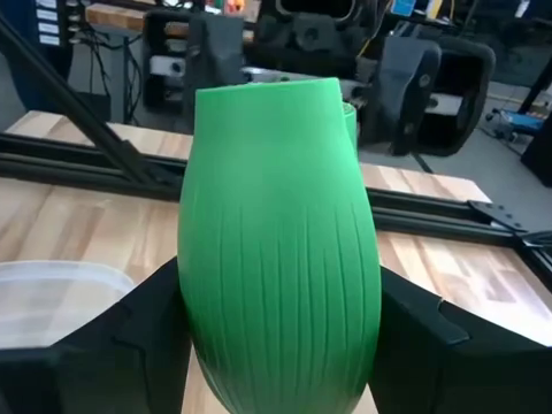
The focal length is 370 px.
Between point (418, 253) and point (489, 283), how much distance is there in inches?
3.32

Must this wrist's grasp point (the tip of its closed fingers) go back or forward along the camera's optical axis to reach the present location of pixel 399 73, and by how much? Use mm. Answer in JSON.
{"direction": "forward", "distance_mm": 74}

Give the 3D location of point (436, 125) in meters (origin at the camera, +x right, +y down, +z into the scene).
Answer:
(0.088, -0.045, 0.216)

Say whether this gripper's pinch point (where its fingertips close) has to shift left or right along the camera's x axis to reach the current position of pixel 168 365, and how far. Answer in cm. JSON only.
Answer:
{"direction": "left", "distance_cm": 2.2}

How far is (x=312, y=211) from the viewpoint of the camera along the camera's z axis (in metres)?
0.072

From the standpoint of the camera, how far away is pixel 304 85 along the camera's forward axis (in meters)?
0.072

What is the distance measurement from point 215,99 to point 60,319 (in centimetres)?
29.0

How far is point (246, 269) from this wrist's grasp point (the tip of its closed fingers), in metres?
0.039

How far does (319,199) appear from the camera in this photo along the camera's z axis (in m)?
0.072

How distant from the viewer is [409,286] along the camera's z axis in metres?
0.086

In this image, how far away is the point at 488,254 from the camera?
0.514m

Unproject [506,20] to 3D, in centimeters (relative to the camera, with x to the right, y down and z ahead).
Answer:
(228.6, -186.3, 392.8)

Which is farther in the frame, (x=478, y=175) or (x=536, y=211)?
(x=478, y=175)

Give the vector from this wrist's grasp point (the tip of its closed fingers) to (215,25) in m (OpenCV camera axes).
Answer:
(-0.030, -0.106, 0.069)

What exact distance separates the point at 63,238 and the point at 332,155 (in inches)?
14.51

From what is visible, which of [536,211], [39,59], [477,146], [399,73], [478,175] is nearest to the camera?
[399,73]

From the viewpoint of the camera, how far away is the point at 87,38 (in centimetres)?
135.0

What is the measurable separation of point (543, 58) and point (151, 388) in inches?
190.55

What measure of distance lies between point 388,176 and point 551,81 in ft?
13.610

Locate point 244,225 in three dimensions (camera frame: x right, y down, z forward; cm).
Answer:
(-0.6, 0.4, 7.2)

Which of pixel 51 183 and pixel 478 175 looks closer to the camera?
pixel 51 183

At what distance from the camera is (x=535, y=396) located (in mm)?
47

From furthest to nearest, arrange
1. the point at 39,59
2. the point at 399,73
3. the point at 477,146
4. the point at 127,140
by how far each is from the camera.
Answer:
the point at 477,146 → the point at 127,140 → the point at 39,59 → the point at 399,73

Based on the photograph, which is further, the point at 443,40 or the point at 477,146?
the point at 477,146

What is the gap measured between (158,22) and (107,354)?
0.186 metres

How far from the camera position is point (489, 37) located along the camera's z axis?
406.8cm

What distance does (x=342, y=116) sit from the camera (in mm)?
79
